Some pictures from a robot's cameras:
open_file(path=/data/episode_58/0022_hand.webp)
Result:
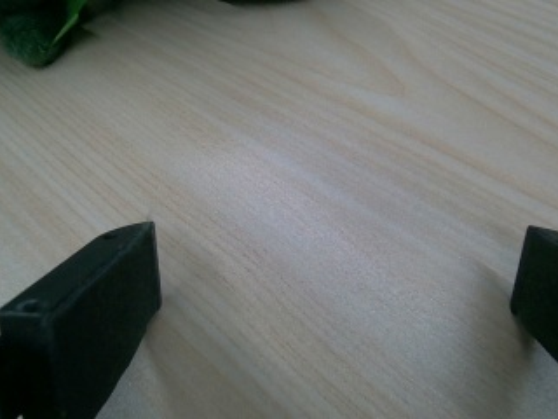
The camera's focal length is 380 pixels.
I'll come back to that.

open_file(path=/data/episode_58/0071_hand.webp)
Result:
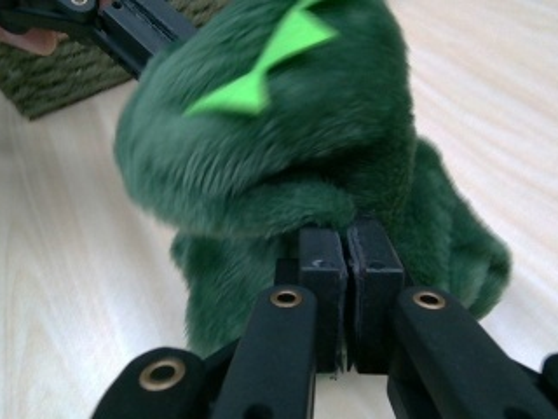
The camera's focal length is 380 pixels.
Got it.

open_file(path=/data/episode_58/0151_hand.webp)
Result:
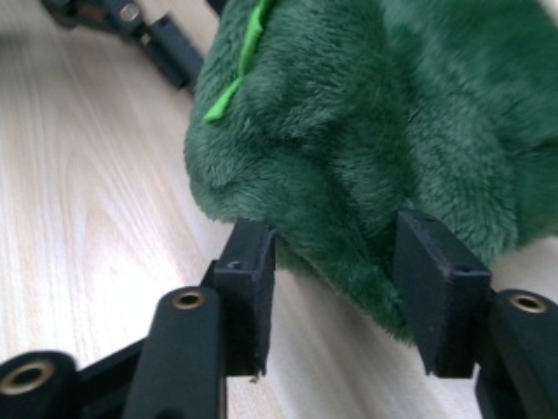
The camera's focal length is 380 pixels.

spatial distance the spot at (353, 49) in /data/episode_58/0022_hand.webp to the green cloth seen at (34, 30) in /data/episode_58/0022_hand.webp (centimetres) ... 12
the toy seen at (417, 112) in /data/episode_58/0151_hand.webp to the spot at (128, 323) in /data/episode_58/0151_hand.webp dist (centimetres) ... 13
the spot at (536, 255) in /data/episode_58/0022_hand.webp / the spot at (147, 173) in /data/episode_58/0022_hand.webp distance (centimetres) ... 11
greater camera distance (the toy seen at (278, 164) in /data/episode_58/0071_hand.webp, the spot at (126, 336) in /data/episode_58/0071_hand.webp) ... spot at (126, 336) in /data/episode_58/0071_hand.webp
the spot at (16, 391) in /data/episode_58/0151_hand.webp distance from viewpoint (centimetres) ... 5
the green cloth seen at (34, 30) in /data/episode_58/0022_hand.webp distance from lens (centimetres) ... 14
